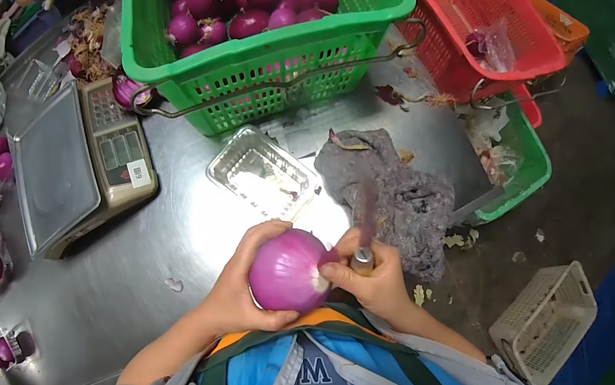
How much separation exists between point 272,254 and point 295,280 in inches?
1.37

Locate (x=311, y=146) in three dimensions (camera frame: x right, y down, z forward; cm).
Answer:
(0.8, -9.5, 63.1)

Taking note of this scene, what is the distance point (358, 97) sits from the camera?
65.4cm

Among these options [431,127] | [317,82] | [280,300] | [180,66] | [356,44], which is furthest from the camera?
[431,127]

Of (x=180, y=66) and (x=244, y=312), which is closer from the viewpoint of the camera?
(x=244, y=312)

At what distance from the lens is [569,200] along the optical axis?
5.509 feet

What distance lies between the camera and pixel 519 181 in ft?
3.17

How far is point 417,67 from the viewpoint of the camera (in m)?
0.68

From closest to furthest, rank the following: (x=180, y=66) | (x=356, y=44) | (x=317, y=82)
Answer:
(x=180, y=66)
(x=356, y=44)
(x=317, y=82)

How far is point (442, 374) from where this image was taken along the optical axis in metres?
0.23

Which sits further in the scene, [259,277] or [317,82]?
[317,82]

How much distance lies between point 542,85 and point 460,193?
1.51m

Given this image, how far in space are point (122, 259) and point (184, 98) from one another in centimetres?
38.3

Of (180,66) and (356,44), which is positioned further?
(356,44)

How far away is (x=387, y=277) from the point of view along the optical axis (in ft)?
0.91

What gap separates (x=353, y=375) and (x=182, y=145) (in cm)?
57.4

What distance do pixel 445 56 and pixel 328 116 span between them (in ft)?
1.28

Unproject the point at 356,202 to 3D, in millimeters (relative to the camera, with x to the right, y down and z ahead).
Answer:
(87, 18, 549)

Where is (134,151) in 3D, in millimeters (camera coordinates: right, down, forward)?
(-374, -97, 588)

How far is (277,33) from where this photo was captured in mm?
352

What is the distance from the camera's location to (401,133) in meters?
0.65

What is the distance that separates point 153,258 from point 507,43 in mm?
1239

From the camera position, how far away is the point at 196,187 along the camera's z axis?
1.987ft
